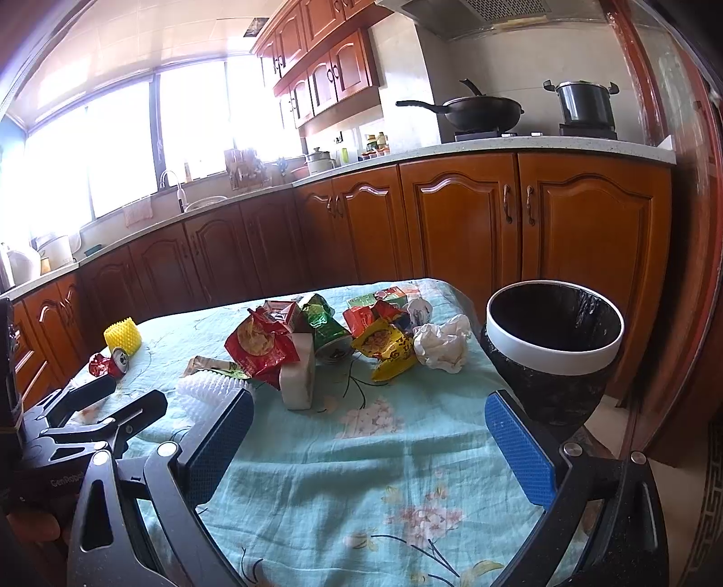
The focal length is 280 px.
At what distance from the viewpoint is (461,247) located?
85.3 centimetres

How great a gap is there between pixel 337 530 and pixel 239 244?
1.506 meters

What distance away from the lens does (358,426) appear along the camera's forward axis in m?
0.234

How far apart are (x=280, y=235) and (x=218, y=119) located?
1.171 m

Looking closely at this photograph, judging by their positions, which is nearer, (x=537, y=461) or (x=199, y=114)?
(x=537, y=461)

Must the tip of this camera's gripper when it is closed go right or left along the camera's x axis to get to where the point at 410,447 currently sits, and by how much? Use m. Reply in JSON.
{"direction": "right", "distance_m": 0.032}

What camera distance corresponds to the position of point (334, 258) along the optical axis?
1.452 meters

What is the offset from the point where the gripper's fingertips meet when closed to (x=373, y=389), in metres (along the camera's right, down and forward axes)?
(0.005, 0.043, 0.146)

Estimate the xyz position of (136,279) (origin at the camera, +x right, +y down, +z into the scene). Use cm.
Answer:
(-117.3, -15.7, 105.6)

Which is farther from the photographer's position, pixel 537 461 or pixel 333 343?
pixel 333 343

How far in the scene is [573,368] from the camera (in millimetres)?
225

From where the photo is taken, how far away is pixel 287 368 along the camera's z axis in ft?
0.829

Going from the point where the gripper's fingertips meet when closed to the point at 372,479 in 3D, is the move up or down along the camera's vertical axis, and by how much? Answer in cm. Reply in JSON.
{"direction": "down", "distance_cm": 8.7}

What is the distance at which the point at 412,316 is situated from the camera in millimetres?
327

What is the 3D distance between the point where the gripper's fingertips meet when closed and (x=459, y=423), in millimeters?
121

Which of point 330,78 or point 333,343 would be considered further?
point 330,78

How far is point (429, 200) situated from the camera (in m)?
0.864

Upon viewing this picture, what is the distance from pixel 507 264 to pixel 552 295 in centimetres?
41.2

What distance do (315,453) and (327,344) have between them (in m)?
0.126

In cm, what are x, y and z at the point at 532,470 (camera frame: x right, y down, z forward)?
(5.1, 4.9, 6.5)

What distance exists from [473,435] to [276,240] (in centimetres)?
153.6

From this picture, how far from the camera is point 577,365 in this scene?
0.221 m

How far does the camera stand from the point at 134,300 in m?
1.067

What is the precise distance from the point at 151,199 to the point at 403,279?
5.481 ft

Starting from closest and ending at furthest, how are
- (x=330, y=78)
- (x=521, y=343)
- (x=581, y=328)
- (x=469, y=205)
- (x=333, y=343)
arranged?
(x=521, y=343)
(x=333, y=343)
(x=581, y=328)
(x=469, y=205)
(x=330, y=78)

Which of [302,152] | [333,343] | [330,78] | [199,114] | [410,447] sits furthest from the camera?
[302,152]

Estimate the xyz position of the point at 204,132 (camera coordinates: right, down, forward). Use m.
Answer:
(-1.188, -1.304, 1.482)
